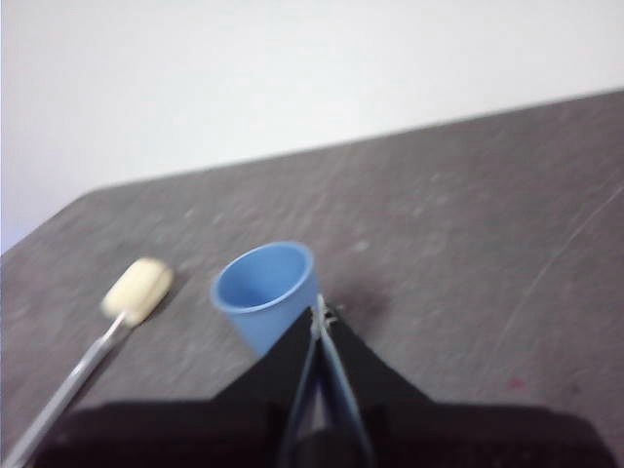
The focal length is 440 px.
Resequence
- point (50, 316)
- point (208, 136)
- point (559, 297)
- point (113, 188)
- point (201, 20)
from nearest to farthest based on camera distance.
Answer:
point (559, 297)
point (50, 316)
point (201, 20)
point (208, 136)
point (113, 188)

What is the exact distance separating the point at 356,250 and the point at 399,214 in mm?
78

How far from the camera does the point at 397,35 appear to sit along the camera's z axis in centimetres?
67.6

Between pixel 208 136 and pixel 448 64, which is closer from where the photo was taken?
pixel 448 64

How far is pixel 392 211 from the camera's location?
0.564 metres

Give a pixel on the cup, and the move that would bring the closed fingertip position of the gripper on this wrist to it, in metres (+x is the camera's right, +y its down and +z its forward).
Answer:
[264, 291], offset (-0.049, 0.027, 0.260)

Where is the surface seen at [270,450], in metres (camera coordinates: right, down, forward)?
(-0.007, 0.031, 0.062)

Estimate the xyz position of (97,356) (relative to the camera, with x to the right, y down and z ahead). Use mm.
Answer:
(-248, 138, 494)

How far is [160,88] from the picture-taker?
0.843m

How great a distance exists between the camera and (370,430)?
0.232 ft

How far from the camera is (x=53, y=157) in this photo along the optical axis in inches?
40.62

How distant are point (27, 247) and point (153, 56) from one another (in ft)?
1.483

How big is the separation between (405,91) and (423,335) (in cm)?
47.1

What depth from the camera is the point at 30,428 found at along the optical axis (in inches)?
17.38

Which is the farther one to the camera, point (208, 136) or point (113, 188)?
point (113, 188)

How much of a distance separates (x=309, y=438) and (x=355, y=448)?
0.39 inches

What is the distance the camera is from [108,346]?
1.671ft

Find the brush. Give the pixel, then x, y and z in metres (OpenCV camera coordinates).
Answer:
(118,316), at (-0.239, 0.099, 0.523)

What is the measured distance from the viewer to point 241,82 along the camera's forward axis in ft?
2.597
